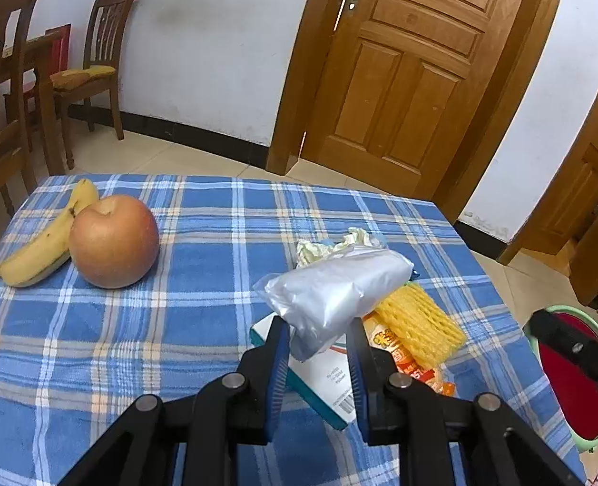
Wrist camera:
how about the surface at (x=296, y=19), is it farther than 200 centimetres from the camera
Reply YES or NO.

NO.

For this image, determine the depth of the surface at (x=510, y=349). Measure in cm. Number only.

23.0

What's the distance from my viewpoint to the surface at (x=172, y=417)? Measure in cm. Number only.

6.5

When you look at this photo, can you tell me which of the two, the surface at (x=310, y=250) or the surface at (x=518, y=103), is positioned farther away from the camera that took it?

surface at (x=518, y=103)

